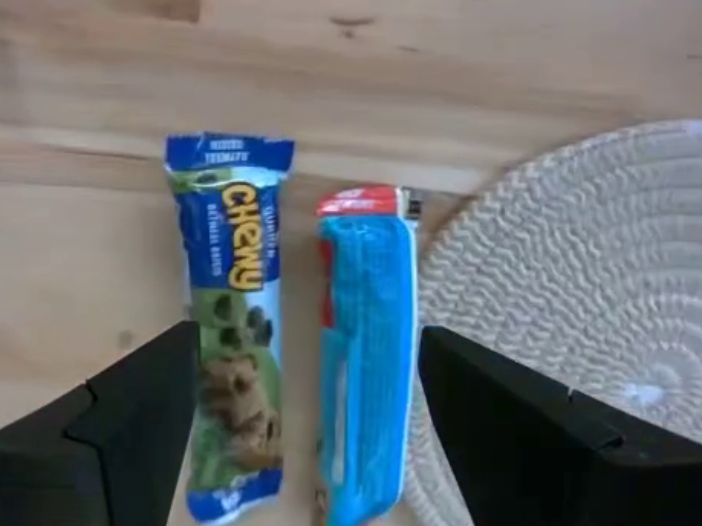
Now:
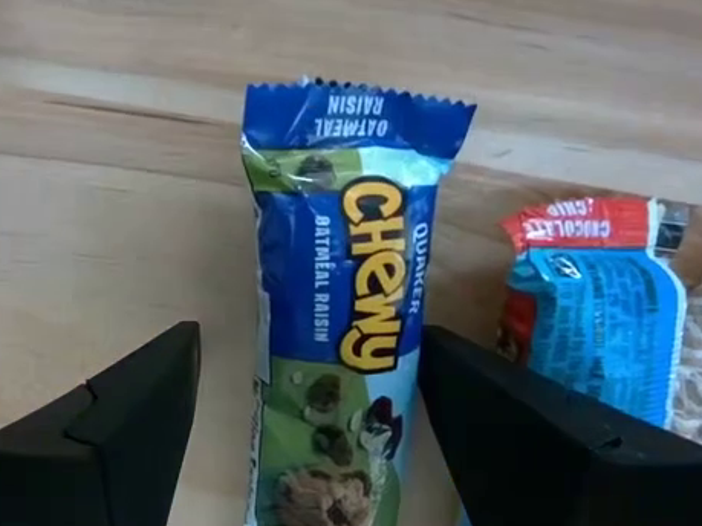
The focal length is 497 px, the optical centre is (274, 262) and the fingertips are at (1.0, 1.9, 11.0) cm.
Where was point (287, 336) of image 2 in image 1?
[199, 274]
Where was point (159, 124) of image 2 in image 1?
[117, 160]
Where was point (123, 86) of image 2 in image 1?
[94, 139]
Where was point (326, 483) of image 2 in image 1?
[230, 364]
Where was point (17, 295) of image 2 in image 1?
[31, 273]
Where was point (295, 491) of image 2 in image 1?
[213, 373]
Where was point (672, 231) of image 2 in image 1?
[414, 204]
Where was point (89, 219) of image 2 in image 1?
[76, 219]
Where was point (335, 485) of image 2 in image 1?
[235, 364]
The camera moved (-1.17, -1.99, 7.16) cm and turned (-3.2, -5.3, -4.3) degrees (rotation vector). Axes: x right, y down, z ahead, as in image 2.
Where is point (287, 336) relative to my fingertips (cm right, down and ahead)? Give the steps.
Match in image 1: (199, 274)
Lens distortion: small
Without the rotation = (199, 274) rotated by (3.2, 5.3, 4.3) degrees = (246, 242)
Parallax in y = 242 - 336 = -94 px
Pixels from centre = 242 - 262 = -20 px
Depth = (focal length · move down - pixels from centre · move ahead) / parallax = (497 · (-1.99) - (-20) · 7.16) / (-94) = (-989.03 - (-143.2)) / (-94) = -845.83 / (-94) = 9.0 cm
Right of the camera = (x - centre x) · depth / focal length = (287 - 274) · 9.0 / 497 = 0.2 cm
Down from the camera = (y - centre y) · depth / focal length = (336 - 262) · 9.0 / 497 = 1.3 cm
From the fingertips = (right, down, depth) - fingertips = (0.2, 1.3, 9.0) - (1.0, 1.9, 11.0) = (-0.8, -0.6, -2.0) cm
Between the fingers? maybe
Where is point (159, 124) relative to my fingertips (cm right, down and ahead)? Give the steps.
Match in image 1: (117, 160)
Lens distortion: small
Without the rotation = (117, 160) rotated by (3.2, 5.3, 4.3) degrees = (173, 124)
Parallax in x = 173 - 159 = 14 px
Pixels from centre = 173 - 274 = -101 px
Depth = (focal length · move right - pixels from centre · move ahead) / parallax = (497 · (-1.17) - (-101) · 7.16) / 14 = (-581.49 - (-723.16)) / 14 = 141.67 / 14 = 10.1 cm
Right of the camera = (x - centre x) · depth / focal length = (159 - 274) · 10.1 / 497 = -2.3 cm
Down from the camera = (y - centre y) · depth / focal length = (124 - 262) · 10.1 / 497 = -2.8 cm
From the fingertips = (right, down, depth) - fingertips = (-2.3, -2.8, 10.1) - (1.0, 1.9, 11.0) = (-3.3, -4.7, -0.9) cm
Between the fingers? no
